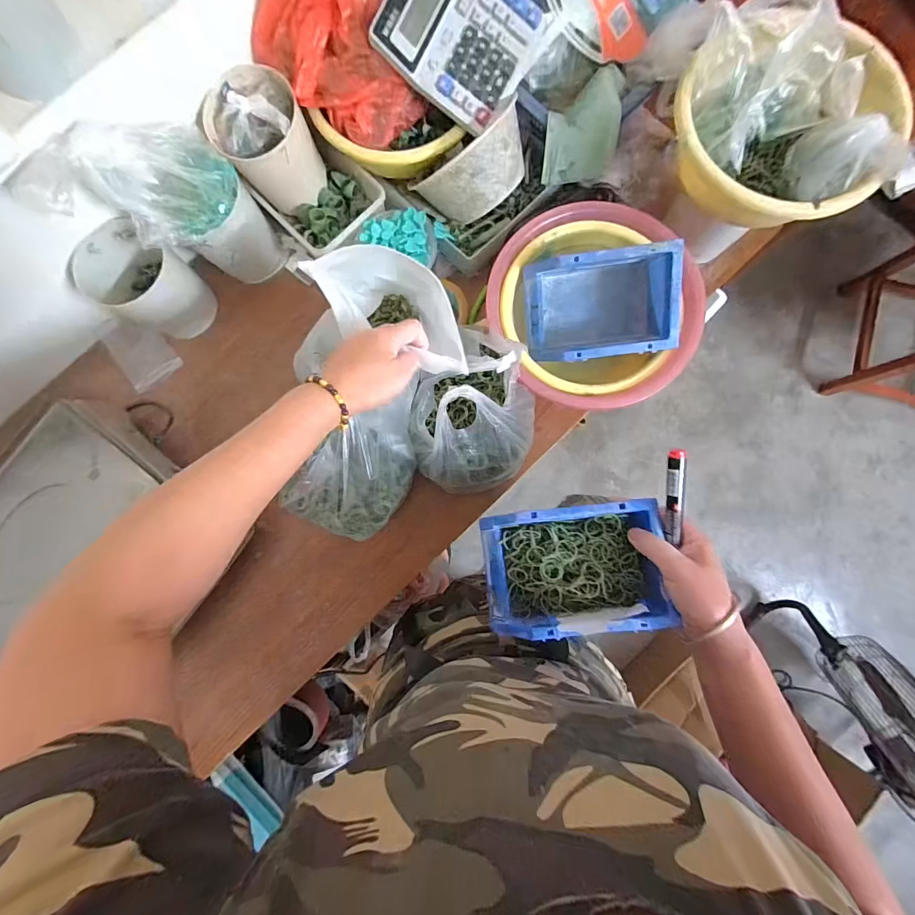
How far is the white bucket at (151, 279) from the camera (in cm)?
53.9
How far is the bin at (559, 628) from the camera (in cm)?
39.9
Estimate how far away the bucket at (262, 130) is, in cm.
51.7
